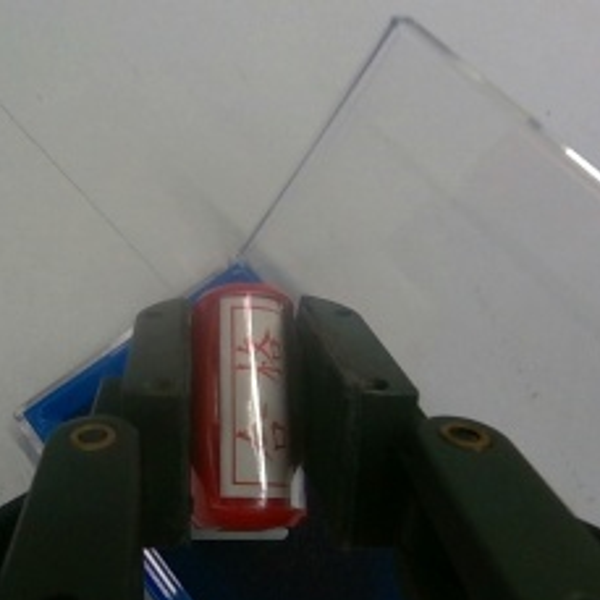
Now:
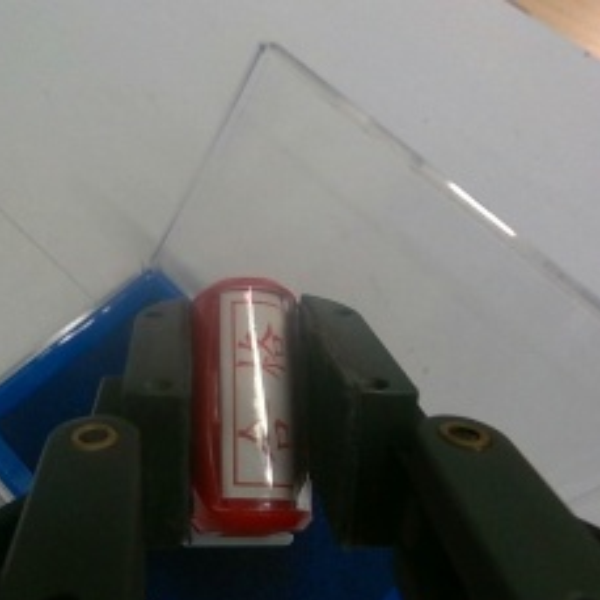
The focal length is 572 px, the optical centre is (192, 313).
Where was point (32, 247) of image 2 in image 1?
[112, 232]
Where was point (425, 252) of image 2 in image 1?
[540, 262]
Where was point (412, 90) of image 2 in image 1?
[533, 78]
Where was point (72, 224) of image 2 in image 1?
[154, 209]
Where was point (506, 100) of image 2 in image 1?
out of view
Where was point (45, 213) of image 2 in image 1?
[127, 196]
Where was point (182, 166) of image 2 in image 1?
[273, 153]
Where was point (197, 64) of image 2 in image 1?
[295, 42]
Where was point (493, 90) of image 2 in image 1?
out of view
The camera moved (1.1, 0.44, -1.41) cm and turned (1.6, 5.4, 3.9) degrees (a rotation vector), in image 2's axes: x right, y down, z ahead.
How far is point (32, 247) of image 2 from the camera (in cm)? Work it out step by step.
Same point in image 1: (112, 232)
Lens distortion: small
With the camera's turn undone = (112, 232) rotated by (-1.6, -5.4, -3.9) degrees = (52, 254)
Parallax in x = 52 - 32 = 20 px
Pixels from centre = 52 - 192 = -140 px
Depth = (focal length * move right - pixels from centre * move ahead) / parallax = (572 * 1.1 - (-140) * (-1.41)) / 20 = (629.2 - 197.4) / 20 = 431.8 / 20 = 21.6 cm
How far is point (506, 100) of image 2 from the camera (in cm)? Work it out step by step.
Same point in image 1: out of view, so can't triangulate
Depth ~ 29.0 cm
